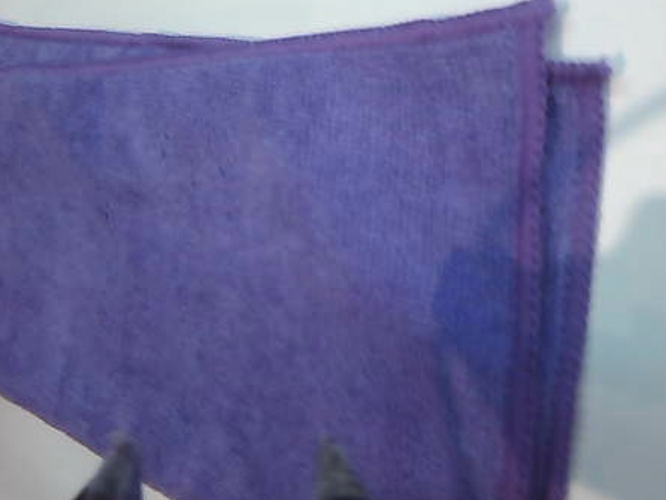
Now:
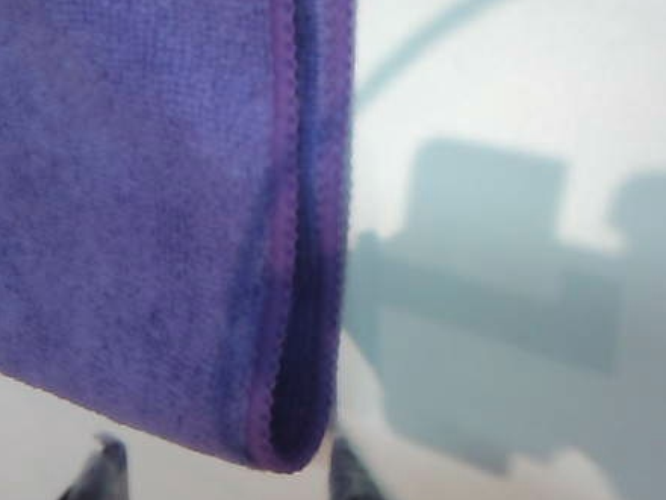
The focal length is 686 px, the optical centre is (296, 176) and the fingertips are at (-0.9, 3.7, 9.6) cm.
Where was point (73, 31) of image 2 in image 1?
[332, 250]
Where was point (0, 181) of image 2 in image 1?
[239, 354]
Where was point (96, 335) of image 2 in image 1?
out of view
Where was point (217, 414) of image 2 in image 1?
out of view
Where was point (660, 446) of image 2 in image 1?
out of view
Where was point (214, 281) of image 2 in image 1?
[443, 487]
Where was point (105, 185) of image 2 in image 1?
[338, 377]
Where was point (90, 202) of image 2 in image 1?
[322, 389]
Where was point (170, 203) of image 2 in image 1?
[402, 407]
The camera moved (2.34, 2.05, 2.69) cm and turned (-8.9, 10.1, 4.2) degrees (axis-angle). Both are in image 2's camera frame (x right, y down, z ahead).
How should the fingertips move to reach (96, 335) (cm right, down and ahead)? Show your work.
Match in image 1: out of view, so can't triangulate
Depth ≈ 16.7 cm
Right of the camera = (x − centre x) × depth / focal length = (96 − 296) × 16.7 / 686 = -4.9 cm
Down from the camera = (y − centre y) × depth / focal length = (335 − 176) × 16.7 / 686 = 3.9 cm
From the fingertips = (right, down, depth) − fingertips = (-4.9, 3.9, 16.7) − (-0.9, 3.7, 9.6) = (-4.0, 0.2, 7.1) cm
Is that point where the fingertips would close? no
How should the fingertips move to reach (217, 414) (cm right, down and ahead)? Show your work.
Match in image 1: out of view, so can't triangulate
Depth ≈ 14.5 cm
Right of the camera = (x − centre x) × depth / focal length = (217 − 296) × 14.5 / 686 = -1.7 cm
Down from the camera = (y − centre y) × depth / focal length = (414 − 176) × 14.5 / 686 = 5.0 cm
From the fingertips = (right, down, depth) − fingertips = (-1.7, 5.0, 14.5) − (-0.9, 3.7, 9.6) = (-0.8, 1.3, 4.9) cm
Is that point where the fingertips would close? no
